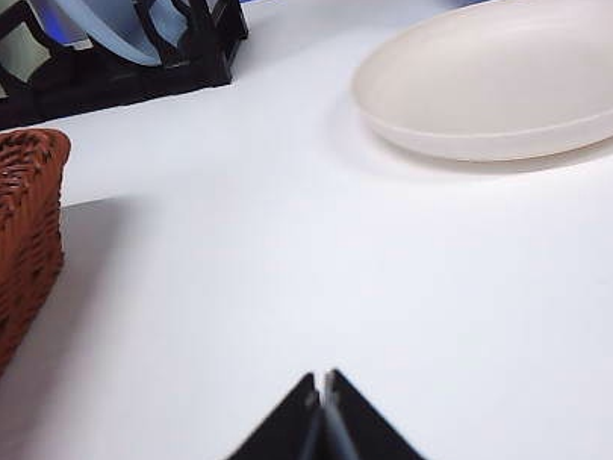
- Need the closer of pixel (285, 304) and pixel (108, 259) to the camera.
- It looks like pixel (285, 304) is nearer.
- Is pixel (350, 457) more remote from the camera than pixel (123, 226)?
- no
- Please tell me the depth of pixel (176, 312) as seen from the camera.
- About 33.3 centimetres from the camera.
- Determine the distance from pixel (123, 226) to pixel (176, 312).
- About 10.6 centimetres apart.
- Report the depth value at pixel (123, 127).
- Pixel (123, 127) sits about 54.6 centimetres away.
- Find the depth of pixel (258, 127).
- About 48.6 centimetres.
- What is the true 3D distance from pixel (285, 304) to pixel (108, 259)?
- ~12.6 centimetres
